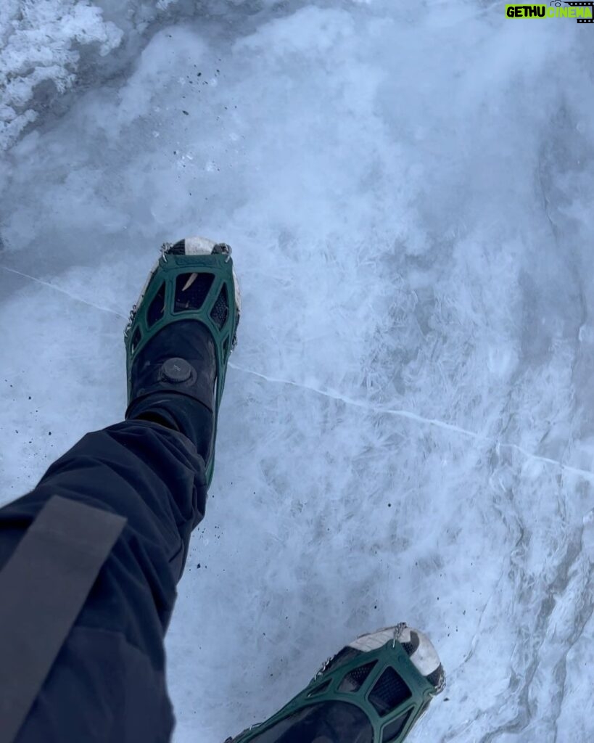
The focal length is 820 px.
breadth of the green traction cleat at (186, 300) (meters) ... 0.111
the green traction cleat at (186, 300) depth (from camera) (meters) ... 0.869
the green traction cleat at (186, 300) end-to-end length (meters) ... 0.260
